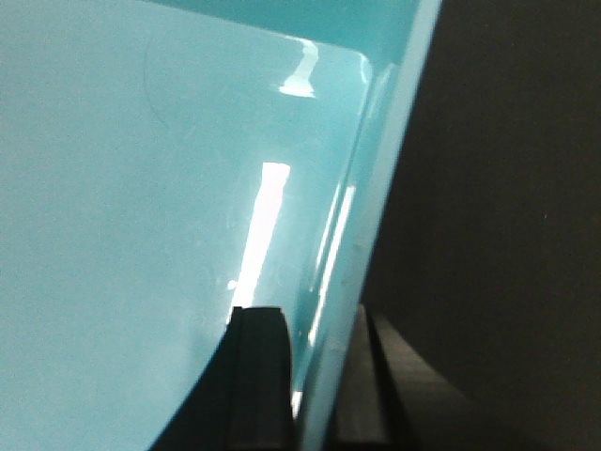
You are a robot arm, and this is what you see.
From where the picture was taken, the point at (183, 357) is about 0.176 m away.
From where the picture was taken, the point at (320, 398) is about 0.083 m away.
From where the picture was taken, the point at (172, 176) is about 0.178 m away.
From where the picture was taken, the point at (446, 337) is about 0.340 m away.
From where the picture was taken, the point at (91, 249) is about 0.174 m away.
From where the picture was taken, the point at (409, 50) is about 0.131 m away.
